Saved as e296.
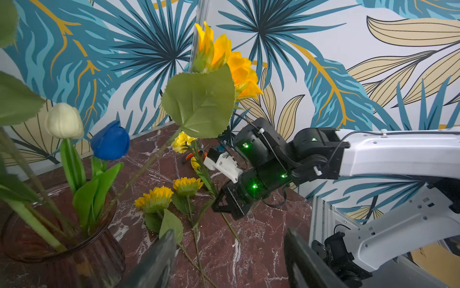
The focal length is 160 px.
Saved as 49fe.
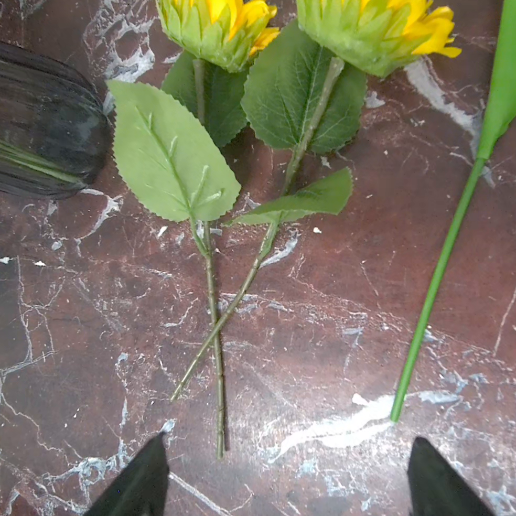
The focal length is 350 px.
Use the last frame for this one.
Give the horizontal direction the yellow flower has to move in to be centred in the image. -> left
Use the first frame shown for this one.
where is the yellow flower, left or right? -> left
